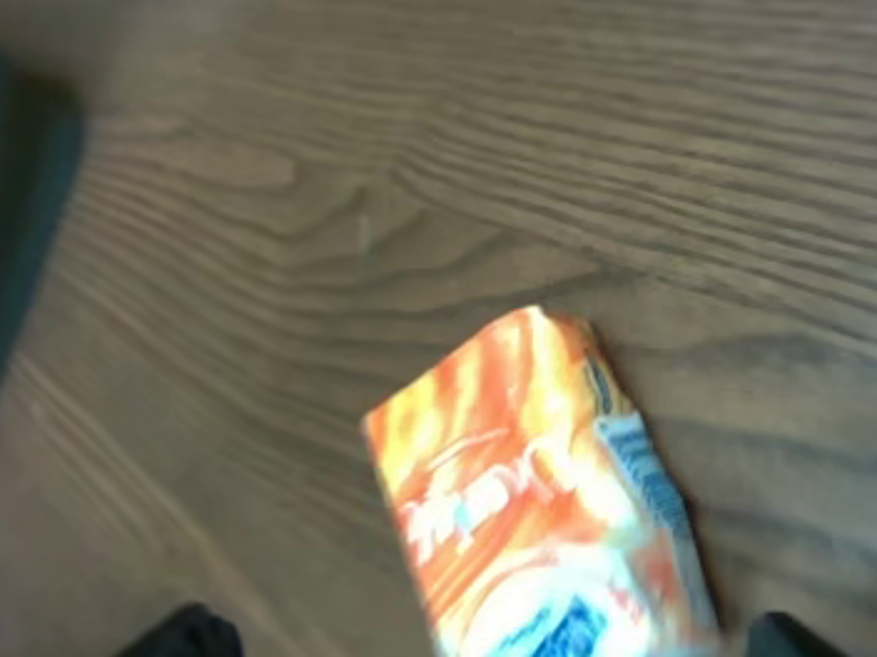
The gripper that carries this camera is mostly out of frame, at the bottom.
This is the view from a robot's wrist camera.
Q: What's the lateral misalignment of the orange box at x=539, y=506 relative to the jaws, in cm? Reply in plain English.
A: It's 0.6 centimeters to the right.
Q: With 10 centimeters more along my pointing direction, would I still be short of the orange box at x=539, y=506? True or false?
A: False
